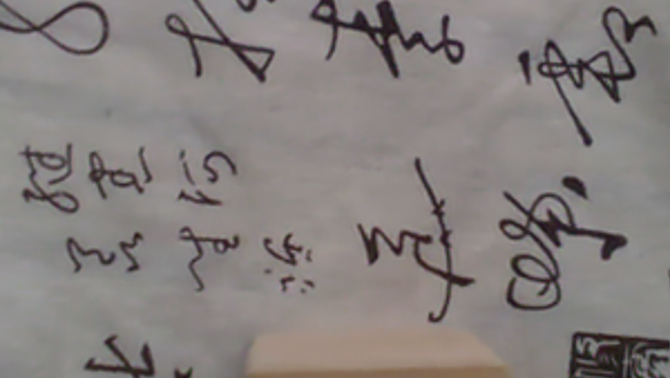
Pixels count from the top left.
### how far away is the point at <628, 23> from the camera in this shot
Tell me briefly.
28.8 cm, roughly.

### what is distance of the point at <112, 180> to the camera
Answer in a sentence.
It's about 28.3 cm away.

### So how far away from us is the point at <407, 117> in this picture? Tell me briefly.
Around 28.6 cm.

